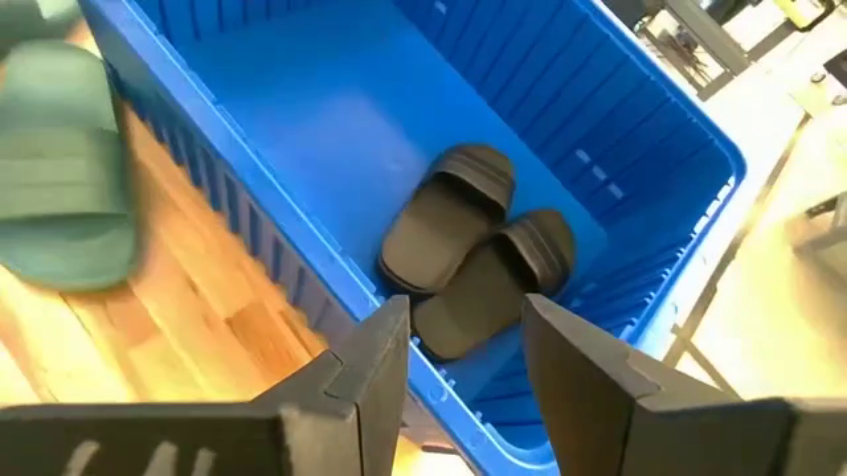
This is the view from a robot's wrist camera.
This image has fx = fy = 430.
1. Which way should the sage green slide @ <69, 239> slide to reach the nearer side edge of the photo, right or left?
Left.
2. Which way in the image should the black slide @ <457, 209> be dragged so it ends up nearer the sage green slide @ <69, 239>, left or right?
Left.
